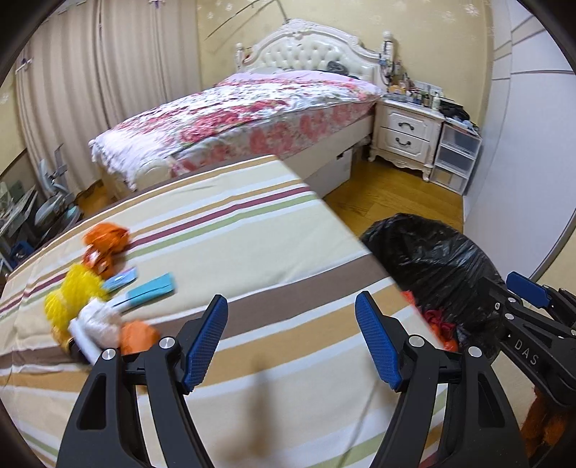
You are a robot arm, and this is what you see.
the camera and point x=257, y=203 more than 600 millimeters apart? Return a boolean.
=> False
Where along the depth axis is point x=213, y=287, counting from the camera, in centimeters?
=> 17.9 centimeters
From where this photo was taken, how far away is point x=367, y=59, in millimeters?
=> 1368 millimeters
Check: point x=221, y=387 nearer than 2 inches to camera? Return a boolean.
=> False
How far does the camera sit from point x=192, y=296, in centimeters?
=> 17.2 centimeters
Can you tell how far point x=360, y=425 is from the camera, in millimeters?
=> 98 millimeters
